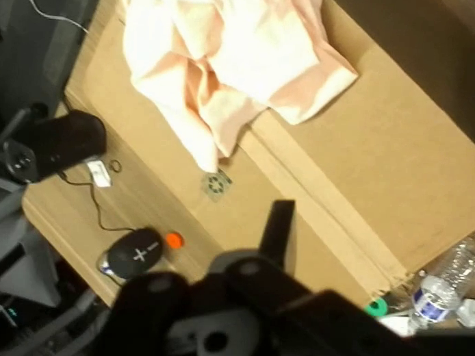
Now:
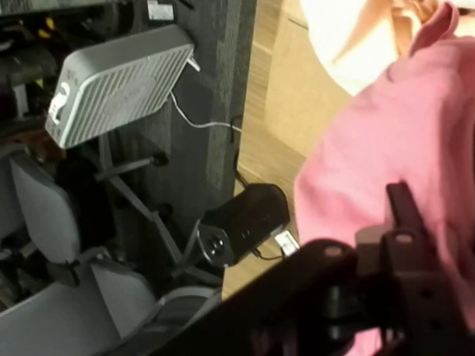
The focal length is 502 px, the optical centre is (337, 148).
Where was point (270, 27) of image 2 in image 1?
out of view
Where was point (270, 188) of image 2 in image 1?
[92, 120]
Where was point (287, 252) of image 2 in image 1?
[98, 181]
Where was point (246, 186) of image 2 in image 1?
[70, 110]
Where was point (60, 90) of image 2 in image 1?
out of view
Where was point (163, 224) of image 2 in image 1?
out of view
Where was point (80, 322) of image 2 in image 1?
out of view
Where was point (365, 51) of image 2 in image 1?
[162, 81]
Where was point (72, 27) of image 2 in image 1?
out of view
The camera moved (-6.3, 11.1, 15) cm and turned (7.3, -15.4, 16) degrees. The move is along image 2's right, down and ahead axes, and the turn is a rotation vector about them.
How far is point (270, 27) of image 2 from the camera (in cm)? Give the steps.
Match in image 1: out of view, so can't triangulate
Estimated depth ~ 88.2 cm
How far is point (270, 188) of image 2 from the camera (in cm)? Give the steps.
Match in image 1: (92, 120)
Lens distortion: small
With the camera's turn undone = (92, 120) rotated by (-7.3, 15.4, -16) degrees = (250, 229)
Shift in y = 229 - 188 = 41 px
Pixels from centre = 229 - 148 = 81 px
Depth = (focal length * move down - pixels from centre * move ahead) / shift = (502 * 11.1 - 81 * 15) / 41 = (5572.2 - 1215) / 41 = 4357.2 / 41 = 106.3 cm
